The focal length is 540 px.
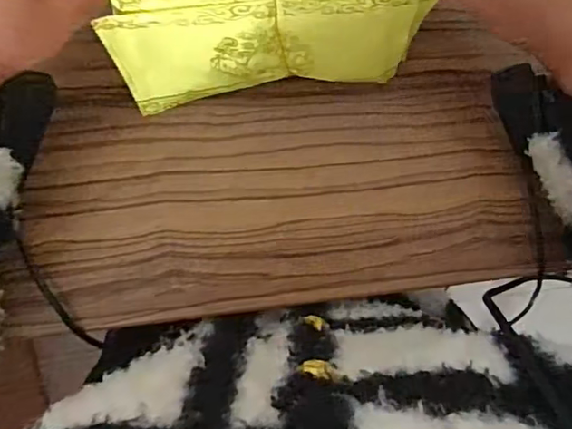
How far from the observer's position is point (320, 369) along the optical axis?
0.248 m

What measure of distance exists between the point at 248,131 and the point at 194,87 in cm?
4.4

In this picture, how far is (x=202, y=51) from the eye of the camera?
0.308m

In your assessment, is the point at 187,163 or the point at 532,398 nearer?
the point at 532,398

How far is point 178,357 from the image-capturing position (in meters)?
0.286

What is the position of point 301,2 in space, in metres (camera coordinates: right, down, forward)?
(0.009, -0.117, 0.285)

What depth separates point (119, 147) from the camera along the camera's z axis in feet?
1.164

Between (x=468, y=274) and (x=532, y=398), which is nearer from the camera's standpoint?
(x=532, y=398)

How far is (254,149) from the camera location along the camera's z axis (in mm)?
358

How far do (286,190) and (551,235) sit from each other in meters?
0.184

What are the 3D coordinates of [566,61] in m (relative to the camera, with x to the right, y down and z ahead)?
(0.159, -0.087, 0.277)

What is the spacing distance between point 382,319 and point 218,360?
0.106 m

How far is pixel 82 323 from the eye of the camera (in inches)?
13.62

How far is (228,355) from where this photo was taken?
0.301 metres

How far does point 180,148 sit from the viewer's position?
35.9 centimetres

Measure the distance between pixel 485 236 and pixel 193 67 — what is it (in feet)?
0.729

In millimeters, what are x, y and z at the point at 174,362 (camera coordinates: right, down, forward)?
(-50, 68, 280)

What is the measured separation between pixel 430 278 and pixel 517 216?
74 millimetres

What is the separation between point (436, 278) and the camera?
0.369 meters

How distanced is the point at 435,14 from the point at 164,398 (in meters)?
0.271
